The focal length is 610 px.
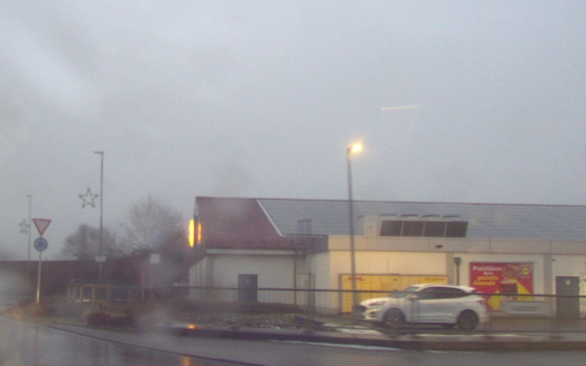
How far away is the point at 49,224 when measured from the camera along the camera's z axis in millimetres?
24978

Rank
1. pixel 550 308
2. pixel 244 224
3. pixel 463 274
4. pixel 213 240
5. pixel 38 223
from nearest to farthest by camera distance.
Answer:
1. pixel 550 308
2. pixel 38 223
3. pixel 463 274
4. pixel 213 240
5. pixel 244 224

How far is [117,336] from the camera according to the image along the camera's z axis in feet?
48.8

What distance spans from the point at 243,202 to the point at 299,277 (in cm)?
1350

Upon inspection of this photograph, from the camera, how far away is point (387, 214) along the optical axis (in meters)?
34.3

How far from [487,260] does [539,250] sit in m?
2.82

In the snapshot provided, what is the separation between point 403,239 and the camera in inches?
1288

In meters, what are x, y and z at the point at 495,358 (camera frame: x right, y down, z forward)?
(4.70, 4.03, 14.96)

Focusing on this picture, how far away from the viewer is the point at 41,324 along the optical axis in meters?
17.9

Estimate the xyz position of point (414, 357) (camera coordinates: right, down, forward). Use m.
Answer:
(2.41, 3.40, 12.47)

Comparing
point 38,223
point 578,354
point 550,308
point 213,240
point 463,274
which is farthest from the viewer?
point 213,240

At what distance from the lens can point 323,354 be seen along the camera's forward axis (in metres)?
12.1

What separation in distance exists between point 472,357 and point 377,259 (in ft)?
65.1

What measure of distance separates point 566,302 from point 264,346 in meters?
7.19

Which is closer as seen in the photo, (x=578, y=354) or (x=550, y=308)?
(x=578, y=354)

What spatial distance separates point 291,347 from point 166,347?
2.72 meters

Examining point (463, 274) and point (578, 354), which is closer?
point (578, 354)

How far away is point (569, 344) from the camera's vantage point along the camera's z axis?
14.7 m

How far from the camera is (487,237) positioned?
111ft

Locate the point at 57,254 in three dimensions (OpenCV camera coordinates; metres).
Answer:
(-10.02, 2.93, 24.83)

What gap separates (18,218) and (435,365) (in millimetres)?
19525

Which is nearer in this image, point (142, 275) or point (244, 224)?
point (142, 275)

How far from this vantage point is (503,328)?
588 inches
